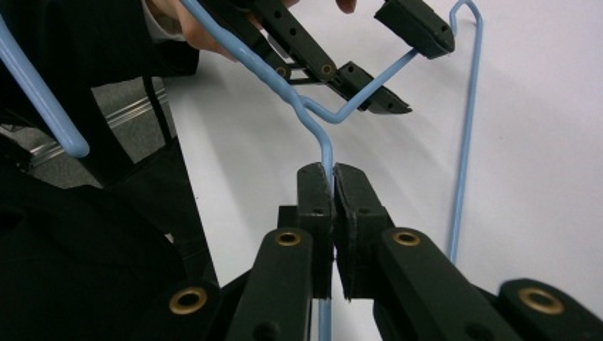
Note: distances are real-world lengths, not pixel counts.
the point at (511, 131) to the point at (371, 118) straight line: 3 inches
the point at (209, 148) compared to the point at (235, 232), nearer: The point at (235, 232)
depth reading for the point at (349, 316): 6 inches
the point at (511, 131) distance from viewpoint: 8 inches
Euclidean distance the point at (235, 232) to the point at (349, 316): 3 inches
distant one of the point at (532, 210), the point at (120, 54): The point at (120, 54)
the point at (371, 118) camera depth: 9 inches
